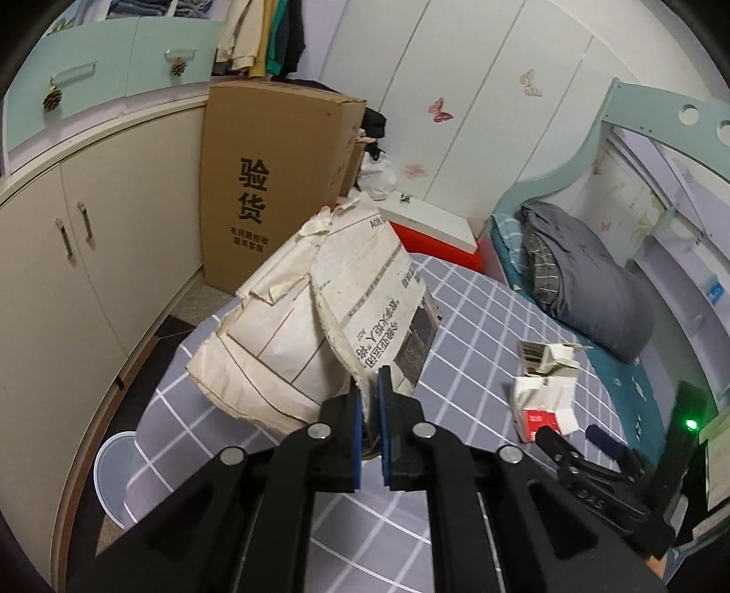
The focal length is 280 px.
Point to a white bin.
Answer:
(112, 475)

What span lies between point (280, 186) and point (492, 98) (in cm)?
111.2

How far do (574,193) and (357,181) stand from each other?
4.045 feet

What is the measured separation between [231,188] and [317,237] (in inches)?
33.41

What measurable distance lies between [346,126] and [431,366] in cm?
73.7

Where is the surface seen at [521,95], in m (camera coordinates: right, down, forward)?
(0.760, -1.035, 0.938)

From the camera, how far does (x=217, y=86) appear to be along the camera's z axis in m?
0.54

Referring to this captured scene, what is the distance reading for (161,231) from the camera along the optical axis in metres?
0.70

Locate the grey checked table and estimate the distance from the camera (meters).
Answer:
(461, 319), 0.312 meters

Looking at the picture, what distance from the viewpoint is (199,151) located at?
0.71 metres

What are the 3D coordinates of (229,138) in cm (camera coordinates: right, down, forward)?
(-41.7, -50.2, 66.5)

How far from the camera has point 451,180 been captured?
1.34 meters

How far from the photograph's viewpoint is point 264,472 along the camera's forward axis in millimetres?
67

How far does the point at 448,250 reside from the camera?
1231mm

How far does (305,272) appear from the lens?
12.9 centimetres

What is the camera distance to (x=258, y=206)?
32.45 inches

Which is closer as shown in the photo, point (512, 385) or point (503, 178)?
point (512, 385)

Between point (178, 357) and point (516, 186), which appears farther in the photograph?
point (516, 186)

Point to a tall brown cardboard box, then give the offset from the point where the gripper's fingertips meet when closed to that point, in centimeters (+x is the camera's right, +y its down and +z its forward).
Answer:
(269, 182), offset (-29.8, -40.9, 63.5)

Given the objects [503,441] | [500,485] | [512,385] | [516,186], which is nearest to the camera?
[500,485]
